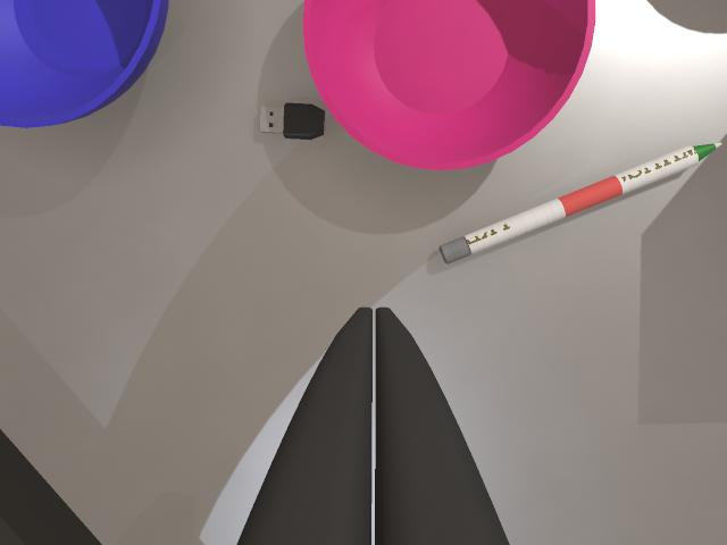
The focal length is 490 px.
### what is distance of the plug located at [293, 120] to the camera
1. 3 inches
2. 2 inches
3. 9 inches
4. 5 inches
3

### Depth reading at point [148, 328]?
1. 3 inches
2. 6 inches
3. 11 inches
3

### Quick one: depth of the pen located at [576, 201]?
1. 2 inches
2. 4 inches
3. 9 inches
3

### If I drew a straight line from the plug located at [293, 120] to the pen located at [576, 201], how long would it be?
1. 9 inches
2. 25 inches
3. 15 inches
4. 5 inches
4

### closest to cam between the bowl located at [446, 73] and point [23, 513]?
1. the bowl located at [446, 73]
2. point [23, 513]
1

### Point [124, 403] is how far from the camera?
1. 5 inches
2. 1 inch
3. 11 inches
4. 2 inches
3

